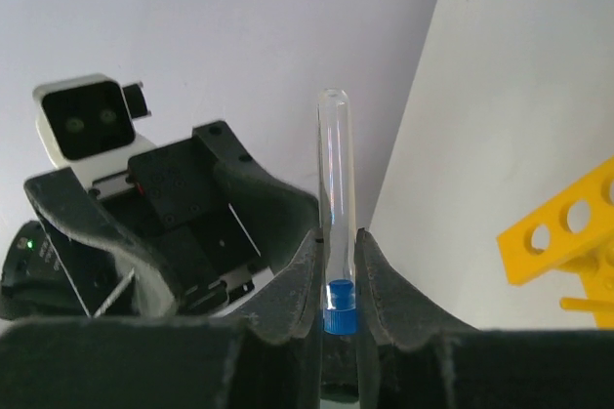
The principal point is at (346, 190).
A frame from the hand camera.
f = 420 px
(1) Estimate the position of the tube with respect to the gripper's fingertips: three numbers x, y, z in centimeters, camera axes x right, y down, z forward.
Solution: -0.1, -0.7, -1.2
